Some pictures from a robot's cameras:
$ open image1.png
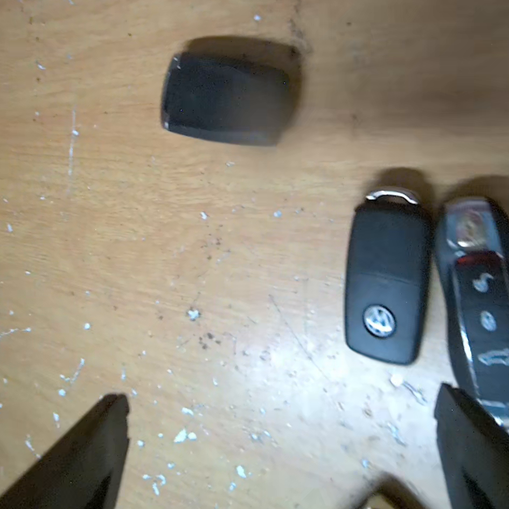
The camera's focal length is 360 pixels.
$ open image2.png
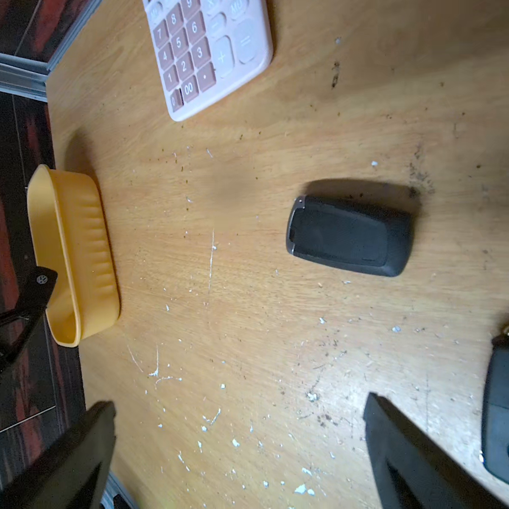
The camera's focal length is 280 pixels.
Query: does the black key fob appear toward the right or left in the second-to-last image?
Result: right
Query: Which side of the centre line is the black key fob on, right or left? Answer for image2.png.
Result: right
